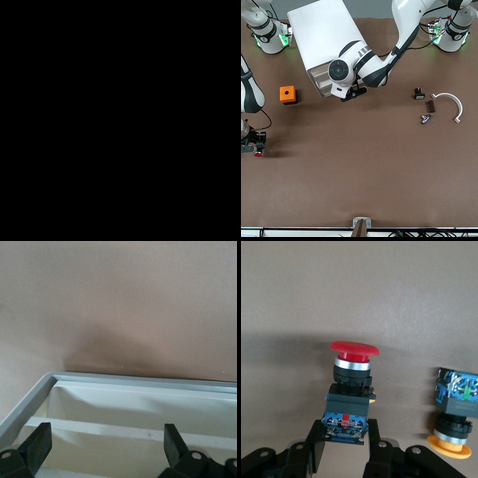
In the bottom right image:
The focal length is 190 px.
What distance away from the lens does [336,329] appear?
0.599 feet

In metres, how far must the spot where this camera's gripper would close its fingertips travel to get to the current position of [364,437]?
0.04

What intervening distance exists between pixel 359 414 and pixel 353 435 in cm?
1.8

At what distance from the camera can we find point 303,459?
101 mm

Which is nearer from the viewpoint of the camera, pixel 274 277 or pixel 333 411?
pixel 333 411

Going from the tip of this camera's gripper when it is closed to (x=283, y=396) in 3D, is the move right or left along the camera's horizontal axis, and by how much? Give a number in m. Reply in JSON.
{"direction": "left", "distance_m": 0.065}

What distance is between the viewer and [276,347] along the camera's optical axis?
0.606 ft

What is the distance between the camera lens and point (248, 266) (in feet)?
0.57

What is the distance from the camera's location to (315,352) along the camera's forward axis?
0.19 metres

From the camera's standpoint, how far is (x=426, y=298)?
17.9 cm

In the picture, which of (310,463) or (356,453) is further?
(356,453)

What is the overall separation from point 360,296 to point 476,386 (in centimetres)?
12.9

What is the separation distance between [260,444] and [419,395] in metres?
0.17

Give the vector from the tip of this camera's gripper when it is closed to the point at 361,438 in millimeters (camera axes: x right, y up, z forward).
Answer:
(13, 1, -19)

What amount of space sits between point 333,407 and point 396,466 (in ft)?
0.19

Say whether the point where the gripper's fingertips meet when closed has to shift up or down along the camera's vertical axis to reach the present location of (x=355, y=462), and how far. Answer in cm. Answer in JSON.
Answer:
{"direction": "down", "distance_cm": 4.9}

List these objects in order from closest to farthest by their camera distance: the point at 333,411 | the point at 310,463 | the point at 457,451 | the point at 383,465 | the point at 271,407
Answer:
the point at 383,465 → the point at 310,463 → the point at 333,411 → the point at 457,451 → the point at 271,407

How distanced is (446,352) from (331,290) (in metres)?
0.13

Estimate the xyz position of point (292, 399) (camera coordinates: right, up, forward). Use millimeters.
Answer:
(-67, -40, 191)

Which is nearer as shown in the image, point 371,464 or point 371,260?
point 371,464

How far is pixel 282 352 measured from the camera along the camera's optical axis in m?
0.18

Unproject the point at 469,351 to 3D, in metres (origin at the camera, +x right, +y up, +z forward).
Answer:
(0.107, 0.008, 0.185)

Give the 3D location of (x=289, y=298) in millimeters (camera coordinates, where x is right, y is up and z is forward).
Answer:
(-66, 57, 179)

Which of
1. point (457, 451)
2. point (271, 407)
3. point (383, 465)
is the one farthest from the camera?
point (271, 407)

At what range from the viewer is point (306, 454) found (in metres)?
0.11

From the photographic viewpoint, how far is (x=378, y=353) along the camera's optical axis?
14.7cm

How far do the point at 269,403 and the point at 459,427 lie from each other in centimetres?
18.2
